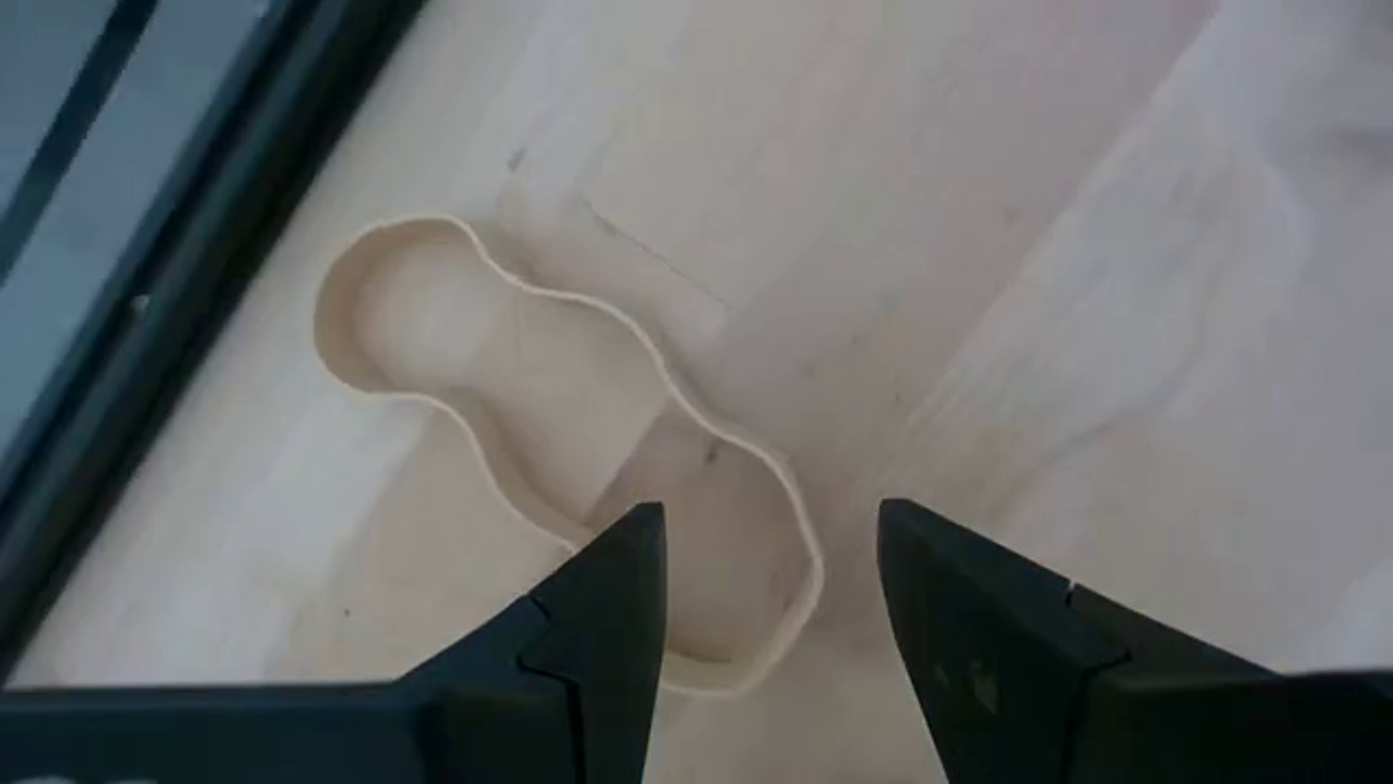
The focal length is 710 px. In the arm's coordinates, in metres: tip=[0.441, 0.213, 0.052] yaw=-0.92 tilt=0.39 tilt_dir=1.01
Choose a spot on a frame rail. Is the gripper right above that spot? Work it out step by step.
Frame rail: at (151, 327)
Going straight down, the gripper lands at: (779, 489)
Offset right in the picture ~ -0.153 m
Offset up in the picture ~ 0.039 m
Picture right, in the arm's axes = (cos(yaw), sin(yaw)) = (cos(-0.92), sin(-0.92)) = (0.606, -0.796)
Picture up, in the arm's axes = (-sin(yaw), cos(yaw)) = (0.796, 0.606)
Move = offset right * picture right + offset up * picture up = -0.153 * (0.606, -0.796) + 0.039 * (0.796, 0.606) = (-0.062, 0.145) m
Target = tip + move = (0.441, 0.213) + (-0.062, 0.145) = (0.379, 0.358) m
Distance to move = sqrt((-0.062)**2 + 0.145**2) = 0.158 m
Lined up (within 0.02 m)? 0.158 >= 0.02, so no
